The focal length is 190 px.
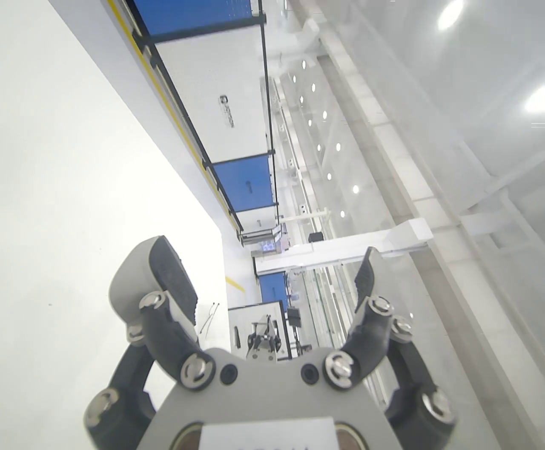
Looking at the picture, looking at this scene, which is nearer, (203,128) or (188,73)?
(188,73)

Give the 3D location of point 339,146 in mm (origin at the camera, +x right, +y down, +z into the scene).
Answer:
(1792, -2141, 4810)

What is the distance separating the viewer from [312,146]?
5529 millimetres

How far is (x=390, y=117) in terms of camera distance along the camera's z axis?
12.263 ft

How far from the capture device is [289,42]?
2.931m

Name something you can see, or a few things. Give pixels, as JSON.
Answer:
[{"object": "zip tie", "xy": [209, 318]}]

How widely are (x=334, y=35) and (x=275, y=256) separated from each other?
191.32 inches

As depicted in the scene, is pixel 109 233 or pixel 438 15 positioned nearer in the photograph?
pixel 109 233

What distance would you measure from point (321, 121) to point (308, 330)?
5272 millimetres

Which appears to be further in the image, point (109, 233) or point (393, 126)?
point (393, 126)

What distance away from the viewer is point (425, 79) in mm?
3017

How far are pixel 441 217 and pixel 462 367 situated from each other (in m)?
2.310

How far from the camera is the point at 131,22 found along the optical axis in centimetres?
109.2

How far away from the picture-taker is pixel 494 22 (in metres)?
2.158

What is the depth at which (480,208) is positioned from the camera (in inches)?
111.66

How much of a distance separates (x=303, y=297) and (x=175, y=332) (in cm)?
485.2

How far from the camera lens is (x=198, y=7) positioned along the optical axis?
106.1 cm

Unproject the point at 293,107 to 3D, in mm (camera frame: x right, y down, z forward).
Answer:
(690, -3458, 5321)
